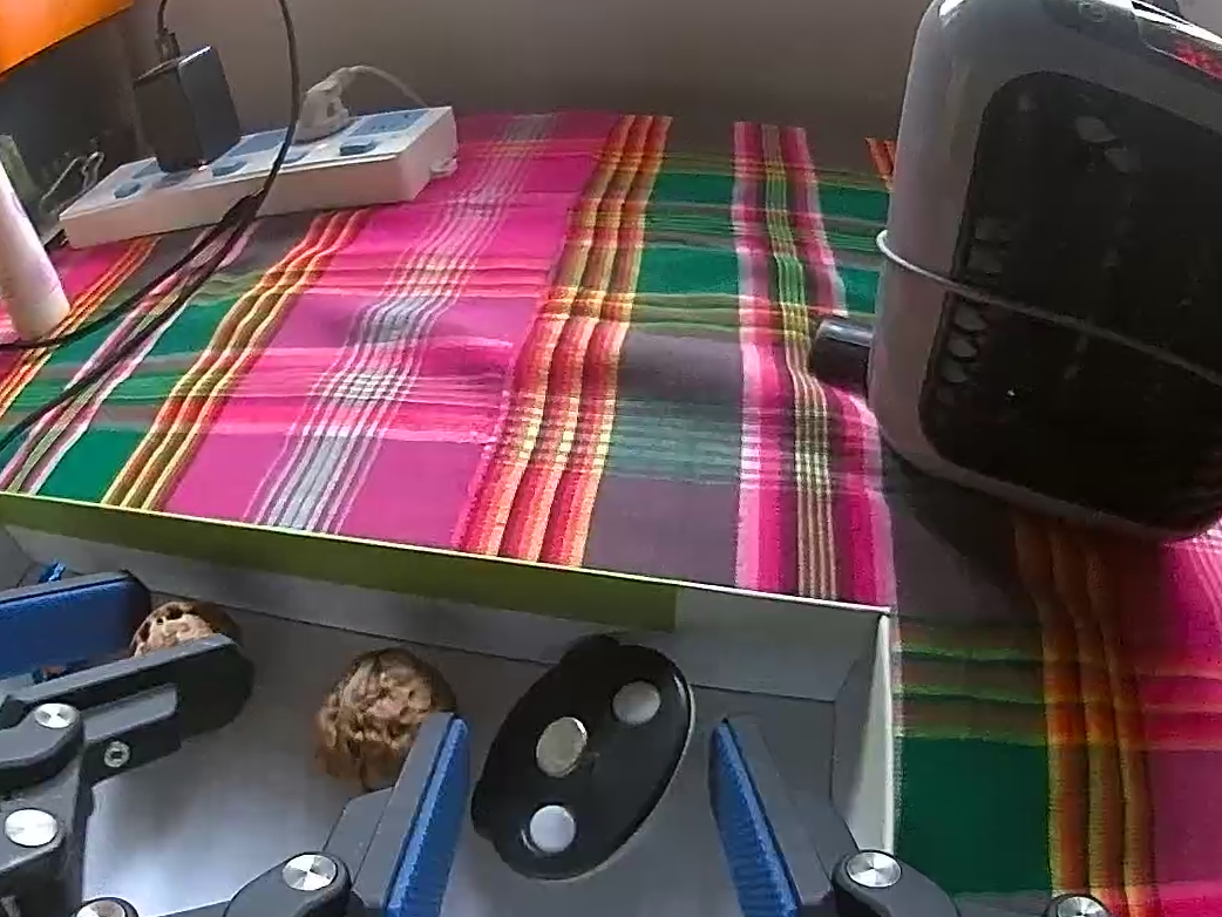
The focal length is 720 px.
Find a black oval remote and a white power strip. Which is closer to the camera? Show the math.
Black oval remote: pixel (584, 752), depth: about 11.5 cm
White power strip: pixel (382, 160), depth: about 28.9 cm
Depths: 11.5 < 28.9
Closer: black oval remote
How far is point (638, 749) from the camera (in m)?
0.115
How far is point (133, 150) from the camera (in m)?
0.452
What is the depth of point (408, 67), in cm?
41.1
